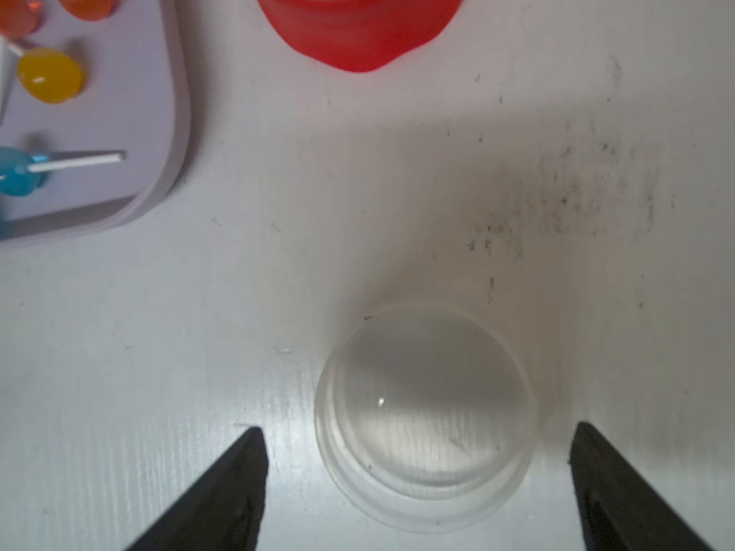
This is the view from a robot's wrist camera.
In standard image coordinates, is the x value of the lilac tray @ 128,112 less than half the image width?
yes
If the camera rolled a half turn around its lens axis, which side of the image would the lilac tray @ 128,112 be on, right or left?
right
